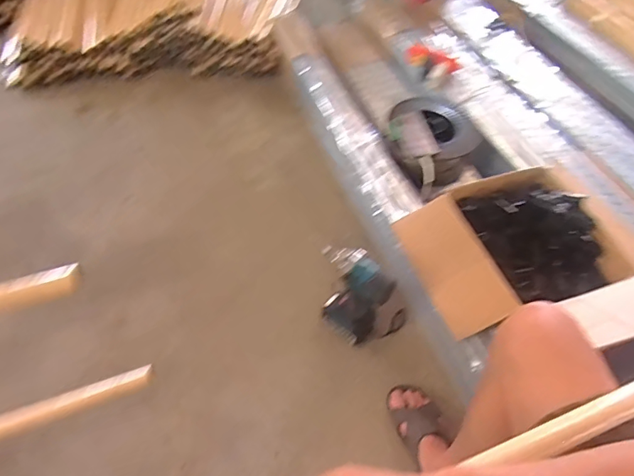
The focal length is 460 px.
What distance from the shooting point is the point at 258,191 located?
1.274 meters

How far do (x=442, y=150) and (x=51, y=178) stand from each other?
1118 mm

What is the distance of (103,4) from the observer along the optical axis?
1.588 meters

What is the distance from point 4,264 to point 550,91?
1.615 meters

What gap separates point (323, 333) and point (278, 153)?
55.8cm

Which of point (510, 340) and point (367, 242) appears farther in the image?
point (367, 242)

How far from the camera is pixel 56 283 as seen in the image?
1.723 ft

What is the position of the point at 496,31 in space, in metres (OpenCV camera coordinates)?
(0.635, -0.733, 1.633)

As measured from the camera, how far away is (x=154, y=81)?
162.7 centimetres

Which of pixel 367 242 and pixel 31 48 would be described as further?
pixel 31 48

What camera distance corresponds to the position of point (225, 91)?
156.8cm

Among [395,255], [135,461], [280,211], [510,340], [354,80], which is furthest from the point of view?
[354,80]

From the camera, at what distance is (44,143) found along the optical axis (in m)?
1.490

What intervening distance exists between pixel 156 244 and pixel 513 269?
0.857 meters

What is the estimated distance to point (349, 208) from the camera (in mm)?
1150

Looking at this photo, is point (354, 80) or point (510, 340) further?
point (354, 80)

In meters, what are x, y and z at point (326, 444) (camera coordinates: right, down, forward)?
(0.018, 0.414, 0.926)

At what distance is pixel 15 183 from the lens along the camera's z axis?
53.32 inches

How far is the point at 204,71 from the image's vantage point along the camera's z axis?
1599 mm

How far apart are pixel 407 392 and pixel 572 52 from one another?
138.5 centimetres

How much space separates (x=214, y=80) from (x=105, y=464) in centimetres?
123.0

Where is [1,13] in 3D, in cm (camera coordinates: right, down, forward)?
(-110.8, -78.9, 162.1)

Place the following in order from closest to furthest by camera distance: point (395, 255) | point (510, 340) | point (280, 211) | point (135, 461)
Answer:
1. point (510, 340)
2. point (135, 461)
3. point (395, 255)
4. point (280, 211)
